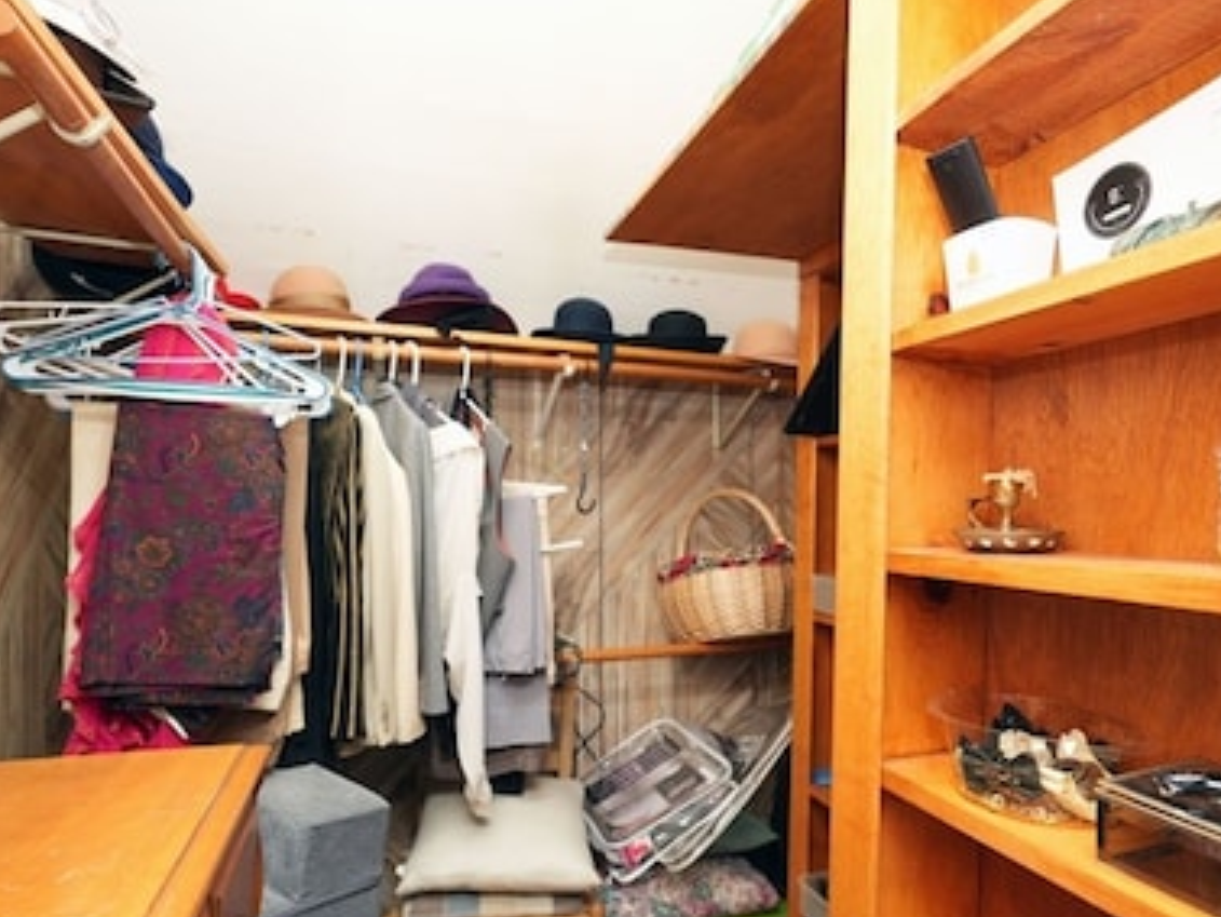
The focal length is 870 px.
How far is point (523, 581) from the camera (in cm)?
158.1
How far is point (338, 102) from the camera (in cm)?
185.2
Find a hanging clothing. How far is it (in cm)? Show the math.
Location: (461, 597)
Edges: (451, 422), (477, 814)
Size in the image = √((477 - 451)² + (814 - 422)²) = 393 px
Physical size ≈ 68.8 cm
Depth = focal length × physical size / size in the image = 870 × 68.8 / 393 = 152.3 cm
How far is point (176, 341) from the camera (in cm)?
125.7
